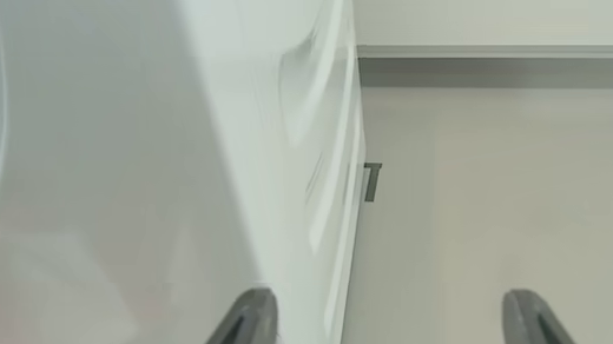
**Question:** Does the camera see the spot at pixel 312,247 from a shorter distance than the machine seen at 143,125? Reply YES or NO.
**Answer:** NO.

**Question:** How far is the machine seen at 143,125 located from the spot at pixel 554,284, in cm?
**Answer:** Roughly 49.8cm.

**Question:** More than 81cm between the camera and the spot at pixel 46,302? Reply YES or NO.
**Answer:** NO.

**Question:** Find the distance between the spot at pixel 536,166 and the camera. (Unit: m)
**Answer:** Roughly 0.786m.

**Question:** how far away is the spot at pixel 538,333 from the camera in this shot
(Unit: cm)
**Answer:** Roughly 9.2cm.

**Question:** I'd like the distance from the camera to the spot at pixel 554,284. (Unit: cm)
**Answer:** Roughly 59.9cm.

